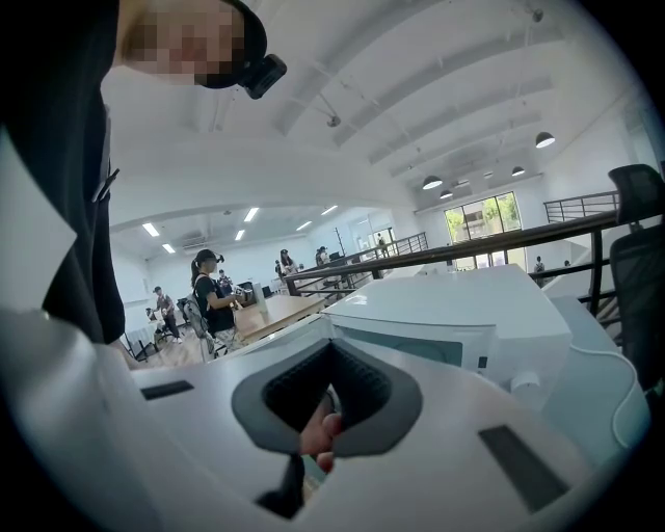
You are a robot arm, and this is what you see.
- How far into the scene is the spot at [411, 212], counting from the camera in metres? A rough figure will do. Just the number.
= 5.9
- Along the viewing direction, how far away is the spot at [268, 213] in metres? A rough figure will do. Just the number.
= 4.8
- How far from the camera would you say the spot at [464, 246] is in metres? A rough figure will do. Just the number.
= 0.7
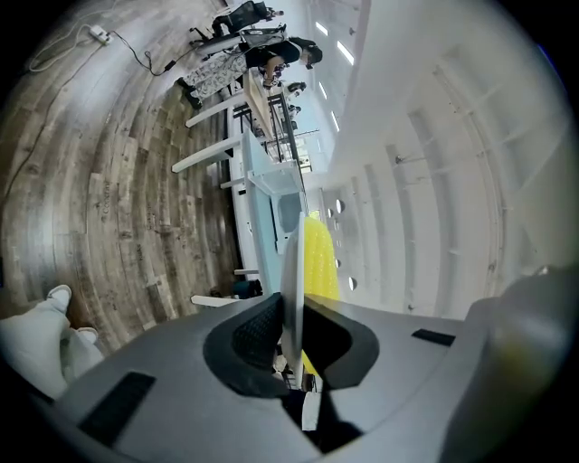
- How far into the scene is the spot at [238, 264], counting from the camera in metres? A rough figure will do. Just the number.
= 1.8
- Along the viewing direction, how far away is the spot at [403, 181] in metres? A rough figure will do. Just the number.
= 3.0
- How far from the camera would you say the spot at [172, 249] is in metres? A rough figure will do. Just the number.
= 0.9
